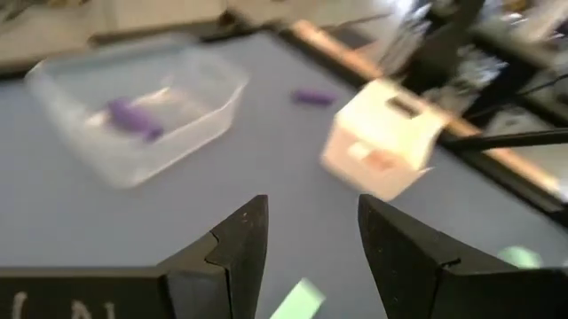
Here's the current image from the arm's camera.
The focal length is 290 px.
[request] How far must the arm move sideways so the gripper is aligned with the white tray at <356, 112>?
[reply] 9.7 centimetres to the right.
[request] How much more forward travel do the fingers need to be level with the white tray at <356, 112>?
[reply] Approximately 34.9 centimetres.
